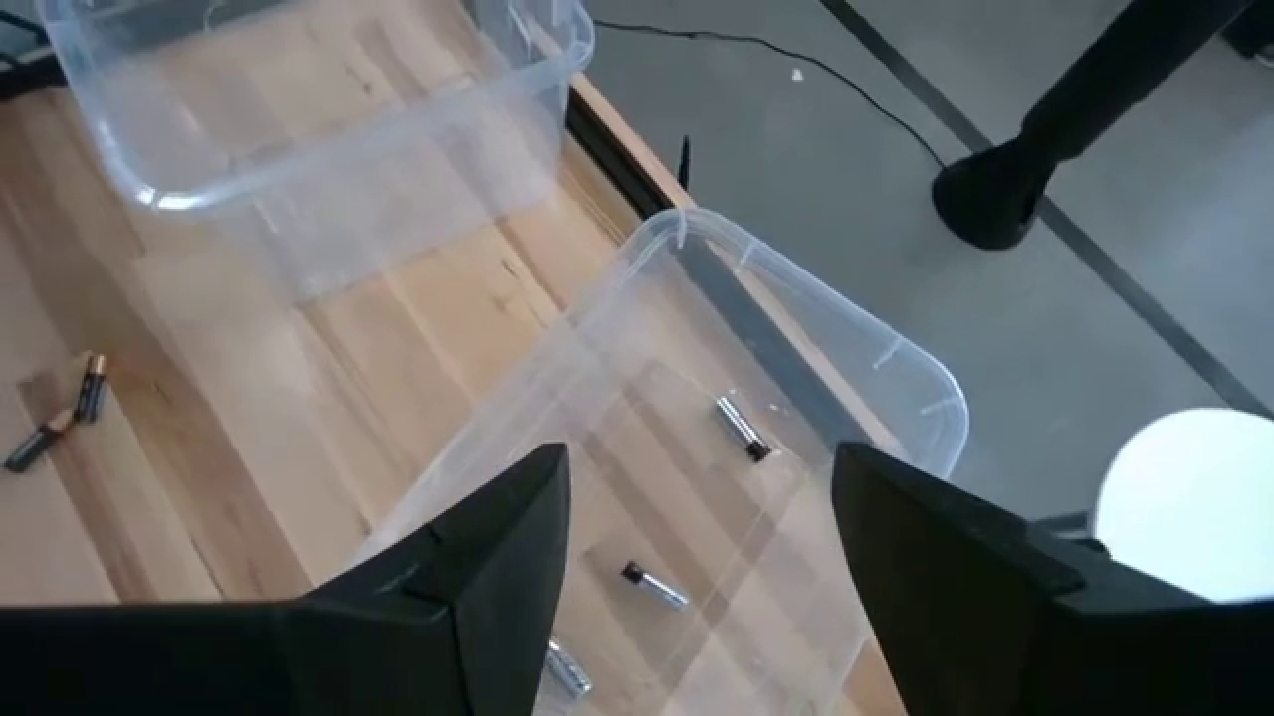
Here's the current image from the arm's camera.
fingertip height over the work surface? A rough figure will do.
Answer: About 32 cm
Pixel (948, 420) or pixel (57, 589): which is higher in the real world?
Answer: Pixel (948, 420)
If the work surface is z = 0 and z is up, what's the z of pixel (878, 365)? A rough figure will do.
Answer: About 13 cm
